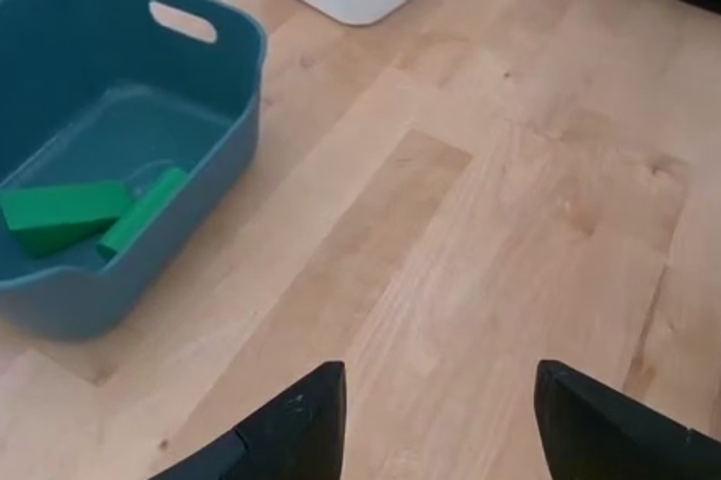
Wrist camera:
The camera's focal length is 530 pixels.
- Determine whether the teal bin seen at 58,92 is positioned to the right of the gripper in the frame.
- Nope
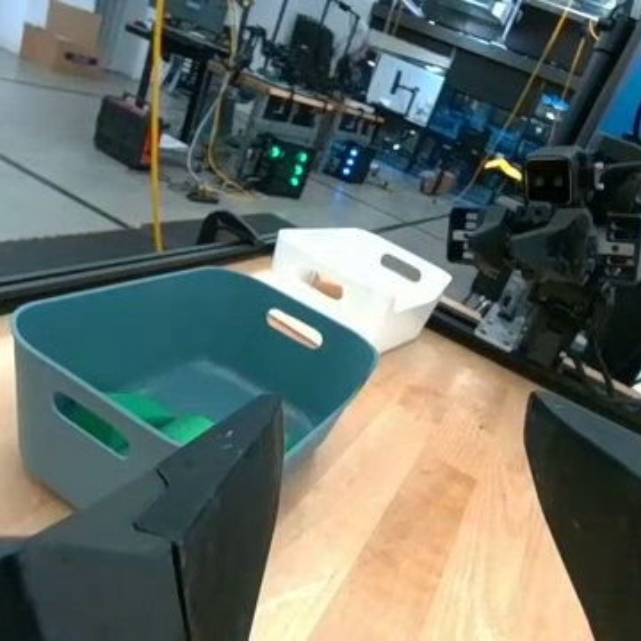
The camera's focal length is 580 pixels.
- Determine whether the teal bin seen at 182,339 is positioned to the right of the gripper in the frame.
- Nope
